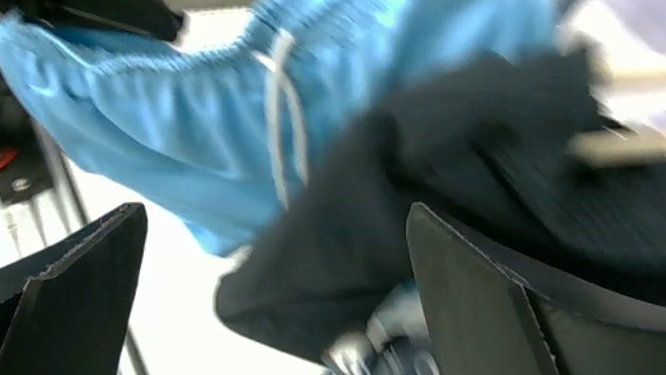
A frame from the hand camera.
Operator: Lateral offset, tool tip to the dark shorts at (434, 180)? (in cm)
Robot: 6.6cm to the right.
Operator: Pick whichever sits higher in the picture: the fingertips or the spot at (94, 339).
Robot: The fingertips.
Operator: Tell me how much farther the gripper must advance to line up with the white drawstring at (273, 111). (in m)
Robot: ~0.132m.
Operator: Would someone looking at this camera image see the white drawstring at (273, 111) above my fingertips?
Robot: Yes.
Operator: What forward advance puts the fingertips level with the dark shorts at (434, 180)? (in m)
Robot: ~0.046m.
